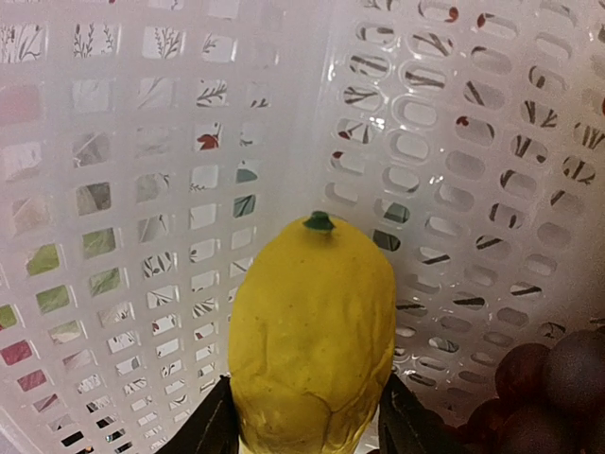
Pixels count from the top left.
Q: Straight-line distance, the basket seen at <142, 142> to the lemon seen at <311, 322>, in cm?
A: About 5.1 centimetres apart.
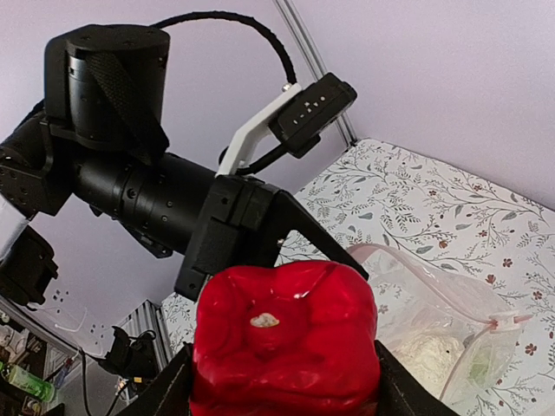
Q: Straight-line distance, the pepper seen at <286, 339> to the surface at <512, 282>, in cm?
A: About 43.0 centimetres apart.
